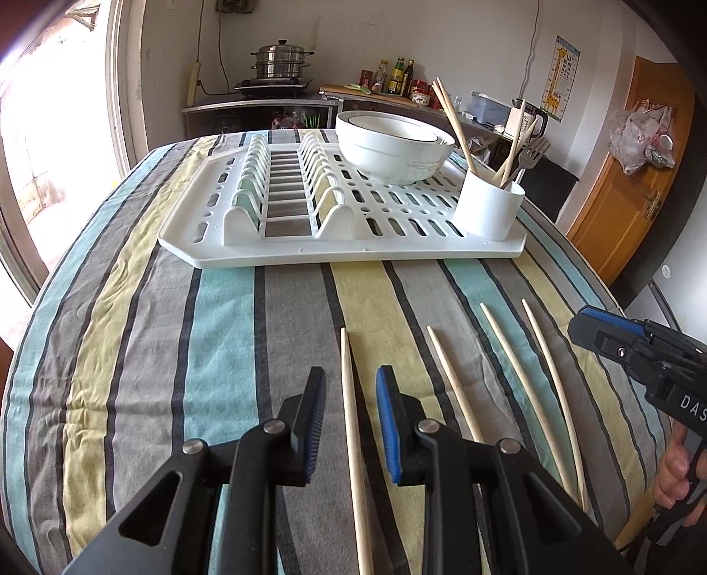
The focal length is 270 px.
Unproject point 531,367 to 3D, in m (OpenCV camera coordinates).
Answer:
(0.140, 0.049, 0.171)

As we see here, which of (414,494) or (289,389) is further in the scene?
(289,389)

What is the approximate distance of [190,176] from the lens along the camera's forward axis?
0.986 ft

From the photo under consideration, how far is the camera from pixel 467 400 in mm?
150

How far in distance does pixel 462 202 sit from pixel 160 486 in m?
0.314

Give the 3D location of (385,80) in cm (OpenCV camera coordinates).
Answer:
(19.8, -124.6, 112.5)

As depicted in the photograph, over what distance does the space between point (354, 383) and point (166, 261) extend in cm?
18.5

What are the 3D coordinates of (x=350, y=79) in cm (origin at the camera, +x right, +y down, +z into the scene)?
(0.4, -125.9, 114.0)

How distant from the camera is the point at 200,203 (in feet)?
0.781

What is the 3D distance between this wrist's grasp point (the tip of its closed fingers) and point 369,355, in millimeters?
36

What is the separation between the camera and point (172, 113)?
77.2 cm

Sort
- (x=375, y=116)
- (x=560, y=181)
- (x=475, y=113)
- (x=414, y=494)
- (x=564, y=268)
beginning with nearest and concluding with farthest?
(x=414, y=494) < (x=564, y=268) < (x=375, y=116) < (x=475, y=113) < (x=560, y=181)

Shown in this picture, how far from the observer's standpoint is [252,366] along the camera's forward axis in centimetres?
14.8

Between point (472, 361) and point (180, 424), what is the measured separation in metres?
0.186

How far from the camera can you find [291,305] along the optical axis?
181 millimetres

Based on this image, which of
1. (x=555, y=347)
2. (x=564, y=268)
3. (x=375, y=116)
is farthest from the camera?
(x=375, y=116)

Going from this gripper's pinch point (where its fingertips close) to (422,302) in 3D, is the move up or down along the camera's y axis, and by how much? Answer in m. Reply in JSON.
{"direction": "up", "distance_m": 0.036}

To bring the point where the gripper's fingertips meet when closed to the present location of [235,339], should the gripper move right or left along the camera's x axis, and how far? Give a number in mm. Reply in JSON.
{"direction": "left", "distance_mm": 70}

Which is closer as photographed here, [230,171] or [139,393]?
[139,393]

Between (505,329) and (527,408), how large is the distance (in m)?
0.068

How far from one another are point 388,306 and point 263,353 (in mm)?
92

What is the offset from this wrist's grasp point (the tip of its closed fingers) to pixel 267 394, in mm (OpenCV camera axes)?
(-44, 15, 8)

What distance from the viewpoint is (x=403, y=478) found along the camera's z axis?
0.065 metres

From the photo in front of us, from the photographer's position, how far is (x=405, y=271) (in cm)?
21.9

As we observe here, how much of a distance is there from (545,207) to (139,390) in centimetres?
220.9

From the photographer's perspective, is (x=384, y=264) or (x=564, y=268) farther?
(x=564, y=268)

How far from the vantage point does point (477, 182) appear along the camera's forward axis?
0.228 metres
